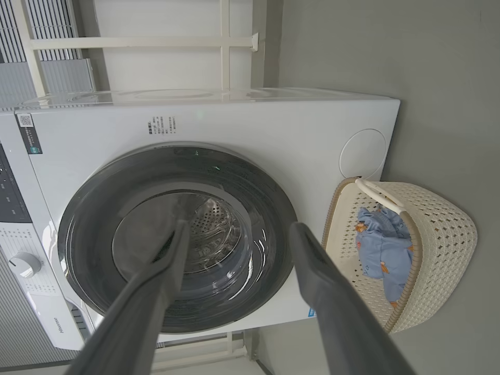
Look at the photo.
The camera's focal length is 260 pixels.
width of the dial: 51 mm
Distance (the dial, the basket): 705 mm
the door camera range: 468 mm
the clothes camera depth: 422 mm
range the clothes to the door: 511 mm
